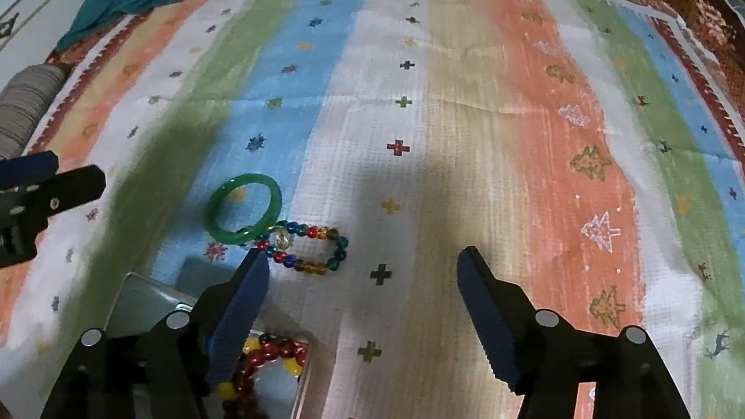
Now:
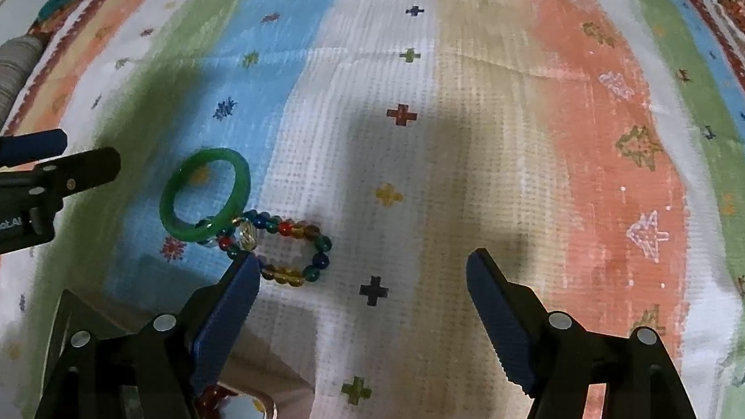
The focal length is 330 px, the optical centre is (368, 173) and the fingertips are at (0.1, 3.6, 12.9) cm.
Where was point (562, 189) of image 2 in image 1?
[524, 199]
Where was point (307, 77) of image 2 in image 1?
[323, 119]
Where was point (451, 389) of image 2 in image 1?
[443, 345]
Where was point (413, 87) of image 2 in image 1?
[407, 127]
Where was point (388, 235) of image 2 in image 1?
[391, 235]
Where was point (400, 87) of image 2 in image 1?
[396, 127]
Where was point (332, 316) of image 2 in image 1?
[349, 296]
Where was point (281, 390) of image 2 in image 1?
[309, 358]
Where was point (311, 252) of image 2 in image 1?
[333, 248]
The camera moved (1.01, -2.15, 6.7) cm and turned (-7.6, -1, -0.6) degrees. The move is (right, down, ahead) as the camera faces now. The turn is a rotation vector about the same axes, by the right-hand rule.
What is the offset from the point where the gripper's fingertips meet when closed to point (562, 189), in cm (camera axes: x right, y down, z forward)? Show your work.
Same point in image 1: (524, 199)
Lens distortion: large, but it mostly cancels out here
Without the rotation = (524, 199) rotated by (7.6, 1, 0.6) degrees = (531, 157)
Parallax in y = 157 - 189 = -32 px
Pixels from centre = 157 - 173 = -16 px
Depth = (focal length · move down - pixels from centre · move ahead) / parallax = (330 · (-2.15) - (-16) · 6.7) / (-32) = (-709.5 - (-107.2)) / (-32) = -602.3 / (-32) = 18.8 cm
Right of the camera ≈ 12.7 cm
Down from the camera ≈ 1.0 cm
Offset = (right, down, depth) - fingertips = (12.7, 1.0, 18.8) - (0.1, 3.6, 12.9) = (12.6, -2.6, 5.9) cm
Between the fingers? no
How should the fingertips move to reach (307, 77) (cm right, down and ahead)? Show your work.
Same point in image 1: (323, 119)
Lens distortion: too large to triangulate
Estimated depth ≈ 24.8 cm
Right of the camera ≈ -4.8 cm
Down from the camera ≈ -7.6 cm
Offset = (right, down, depth) - fingertips = (-4.8, -7.6, 24.8) - (0.1, 3.6, 12.9) = (-4.9, -11.2, 11.9) cm
Between the fingers? no
